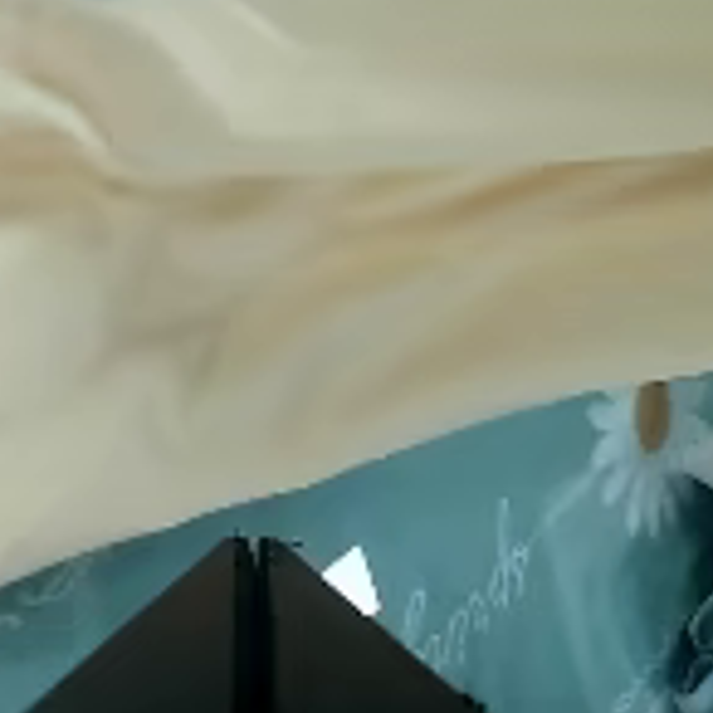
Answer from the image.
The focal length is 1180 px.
What's the as-the-crow-flies distance from the spot at 481,476 to the spot at 109,559, in cm? Answer in a sentence.
=> It's about 18.2 cm.
How far off is the spot at 109,559 from whoever took this picture, in cm? Tell me briefly.
=> 32.9 cm or so.
Tell me the distance between the camera and the spot at 114,608. Give it in cm. Tell me briefly.
=> Close to 32.9 cm.
is the camera less than 29 cm away from the spot at 593,573
Yes or no?
=> no
What depth does the camera see the spot at 647,432 at, in cm? Answer in a sentence.
=> Its depth is about 56.5 cm.
Tell me whether the spot at 481,476 is closer to the camera than the spot at 119,471. Yes or no?
=> no
Depth to the spot at 661,446, please. Give it in cm. Answer in a sentence.
=> That's 57.5 cm.
